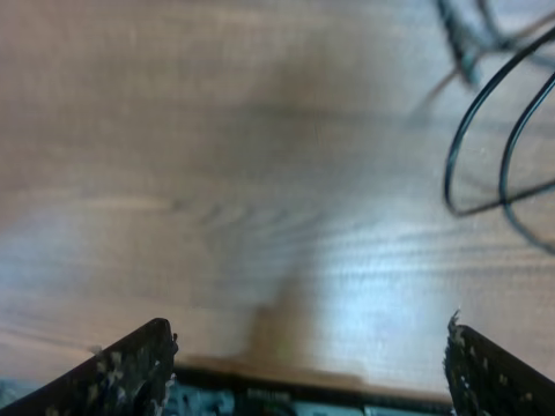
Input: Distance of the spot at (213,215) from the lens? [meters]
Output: ~0.354 m
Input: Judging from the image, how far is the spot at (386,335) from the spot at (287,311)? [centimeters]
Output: ~10.2 cm
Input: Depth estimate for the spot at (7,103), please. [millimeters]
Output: ~355 mm
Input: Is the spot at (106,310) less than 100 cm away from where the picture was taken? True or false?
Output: true
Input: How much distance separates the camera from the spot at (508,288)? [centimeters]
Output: ~31.8 cm
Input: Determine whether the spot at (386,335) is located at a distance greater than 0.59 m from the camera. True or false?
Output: false
